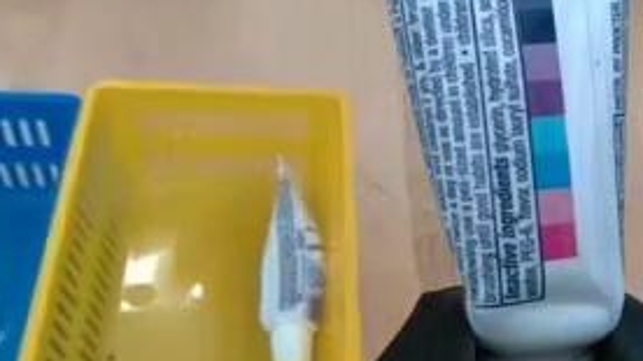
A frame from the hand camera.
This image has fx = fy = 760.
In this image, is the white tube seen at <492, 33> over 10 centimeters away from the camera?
Nope

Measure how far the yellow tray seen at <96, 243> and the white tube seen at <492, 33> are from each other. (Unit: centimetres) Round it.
29 centimeters

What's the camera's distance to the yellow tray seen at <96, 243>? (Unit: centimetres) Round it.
34 centimeters

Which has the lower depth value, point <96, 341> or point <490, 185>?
Point <490, 185>

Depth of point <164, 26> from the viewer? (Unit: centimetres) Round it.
45 centimeters

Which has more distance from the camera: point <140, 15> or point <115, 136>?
Point <140, 15>

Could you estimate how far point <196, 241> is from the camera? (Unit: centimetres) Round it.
37 centimeters

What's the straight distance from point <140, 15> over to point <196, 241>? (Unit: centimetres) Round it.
16 centimeters

